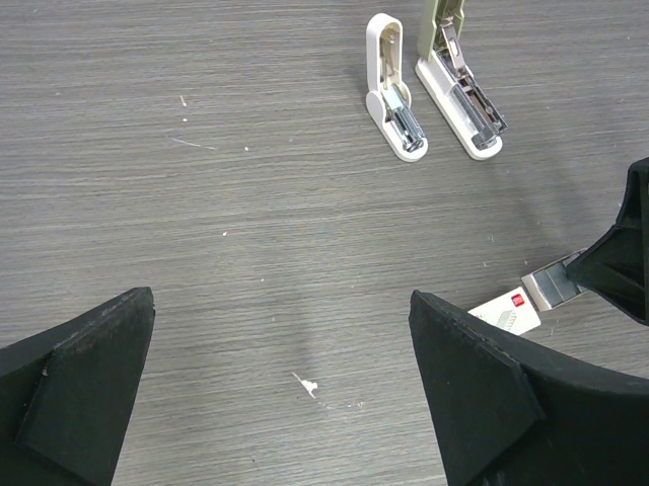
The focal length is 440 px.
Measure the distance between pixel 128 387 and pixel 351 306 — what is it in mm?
221

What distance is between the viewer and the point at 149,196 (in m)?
0.325

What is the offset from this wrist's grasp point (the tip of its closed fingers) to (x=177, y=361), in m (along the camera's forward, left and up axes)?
(0.150, 0.087, -0.065)

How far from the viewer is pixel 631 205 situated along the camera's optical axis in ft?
0.867

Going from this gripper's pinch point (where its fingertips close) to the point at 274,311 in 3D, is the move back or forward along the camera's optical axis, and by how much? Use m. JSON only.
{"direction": "forward", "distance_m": 0.170}

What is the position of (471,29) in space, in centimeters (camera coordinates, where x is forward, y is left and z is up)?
(41.1, -13.3, 19.5)

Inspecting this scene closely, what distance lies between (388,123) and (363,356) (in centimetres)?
18.5

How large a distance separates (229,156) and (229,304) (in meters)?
0.117

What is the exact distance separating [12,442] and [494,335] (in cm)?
9.7

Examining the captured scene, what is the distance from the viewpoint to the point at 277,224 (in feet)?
1.101

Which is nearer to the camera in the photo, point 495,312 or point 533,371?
point 533,371

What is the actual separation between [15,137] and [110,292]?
0.484ft

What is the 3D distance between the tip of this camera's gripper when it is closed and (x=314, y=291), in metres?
0.179

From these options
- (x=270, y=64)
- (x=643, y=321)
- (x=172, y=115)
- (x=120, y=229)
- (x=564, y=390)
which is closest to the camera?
(x=564, y=390)

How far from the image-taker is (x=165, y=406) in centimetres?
29.0

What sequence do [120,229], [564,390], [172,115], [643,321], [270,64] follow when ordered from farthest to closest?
1. [270,64]
2. [172,115]
3. [120,229]
4. [643,321]
5. [564,390]

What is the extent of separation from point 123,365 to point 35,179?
10.62 inches

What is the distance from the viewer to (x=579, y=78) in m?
0.414

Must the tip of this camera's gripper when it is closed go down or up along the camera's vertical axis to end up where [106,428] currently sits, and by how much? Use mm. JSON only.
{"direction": "down", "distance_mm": 29}

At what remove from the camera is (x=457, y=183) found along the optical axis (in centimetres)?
36.8

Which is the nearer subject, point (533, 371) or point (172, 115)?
point (533, 371)

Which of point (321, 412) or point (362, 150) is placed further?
point (362, 150)

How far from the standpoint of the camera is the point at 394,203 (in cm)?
35.5

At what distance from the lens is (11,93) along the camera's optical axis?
0.329 m

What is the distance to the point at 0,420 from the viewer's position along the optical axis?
0.214ft

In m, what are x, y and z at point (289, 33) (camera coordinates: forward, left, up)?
(0.381, 0.031, 0.184)

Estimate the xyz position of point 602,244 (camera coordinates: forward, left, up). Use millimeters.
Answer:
(295, -178, -1)
